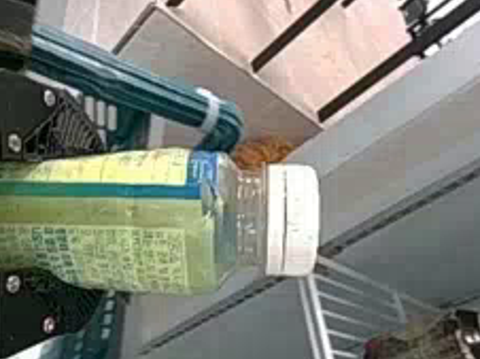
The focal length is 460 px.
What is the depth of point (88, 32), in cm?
114.0
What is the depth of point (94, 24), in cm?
113.3
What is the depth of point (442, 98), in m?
0.29
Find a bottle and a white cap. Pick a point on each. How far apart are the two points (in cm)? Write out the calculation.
Bottle: at (145, 219), depth ≈ 14.7 cm
White cap: at (292, 181), depth ≈ 16.2 cm
Gap across the image ≈ 5.0 cm
Depth gap = 16.2 - 14.7 = 1.5 cm
Distance = sqrt(gap across the image^2 + depth gap^2) = sqrt(5.0^2 + 1.5^2) = 5.2 cm
